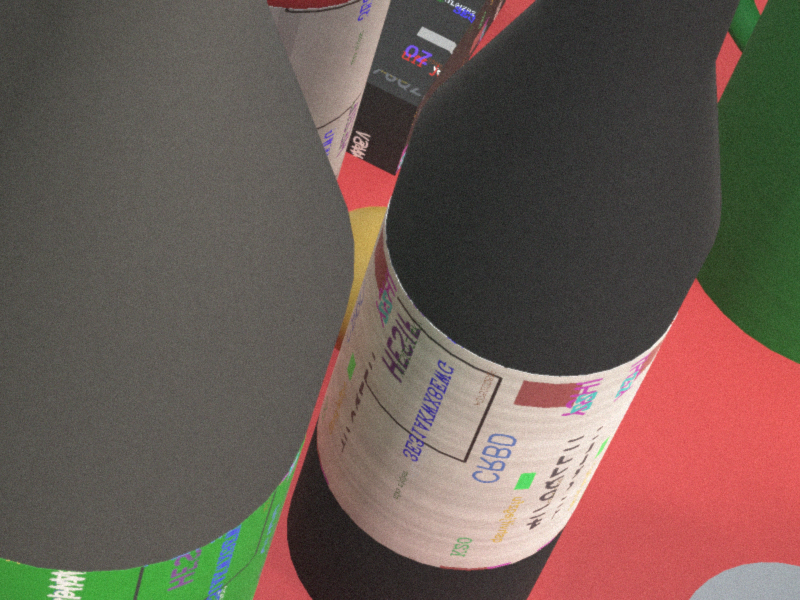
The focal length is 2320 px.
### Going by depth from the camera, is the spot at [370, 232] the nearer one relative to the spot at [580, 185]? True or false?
false

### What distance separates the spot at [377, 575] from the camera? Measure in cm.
50.2

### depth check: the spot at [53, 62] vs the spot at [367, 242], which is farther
spot at [367, 242]

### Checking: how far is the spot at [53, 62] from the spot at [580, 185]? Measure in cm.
13.1

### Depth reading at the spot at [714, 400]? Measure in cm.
58.4

